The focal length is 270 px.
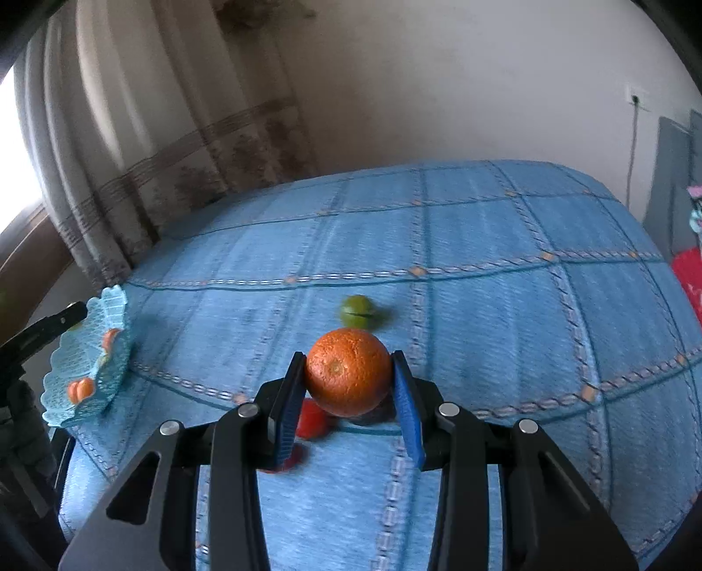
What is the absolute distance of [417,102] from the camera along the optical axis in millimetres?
819

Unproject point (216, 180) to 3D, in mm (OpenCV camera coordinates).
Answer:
(-337, -271, 590)

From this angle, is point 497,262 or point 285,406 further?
point 497,262

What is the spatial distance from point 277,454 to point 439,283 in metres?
0.192

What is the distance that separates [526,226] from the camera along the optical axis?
0.782ft

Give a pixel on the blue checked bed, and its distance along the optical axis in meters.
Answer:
(482, 307), 0.192 meters

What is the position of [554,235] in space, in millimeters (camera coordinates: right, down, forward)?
(211, -54, 218)

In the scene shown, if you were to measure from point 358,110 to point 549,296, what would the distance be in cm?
100.7

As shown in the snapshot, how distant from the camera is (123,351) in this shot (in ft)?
0.684

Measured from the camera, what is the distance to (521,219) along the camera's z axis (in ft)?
0.814

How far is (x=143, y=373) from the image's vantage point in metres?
0.221

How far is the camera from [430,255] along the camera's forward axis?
0.248m

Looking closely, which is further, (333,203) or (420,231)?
(333,203)

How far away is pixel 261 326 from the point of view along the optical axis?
236 millimetres

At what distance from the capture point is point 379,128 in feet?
3.039

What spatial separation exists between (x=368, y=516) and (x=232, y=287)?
0.856 feet

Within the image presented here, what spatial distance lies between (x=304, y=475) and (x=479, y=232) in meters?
0.264

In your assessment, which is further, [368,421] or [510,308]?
[510,308]

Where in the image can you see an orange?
[348,372]
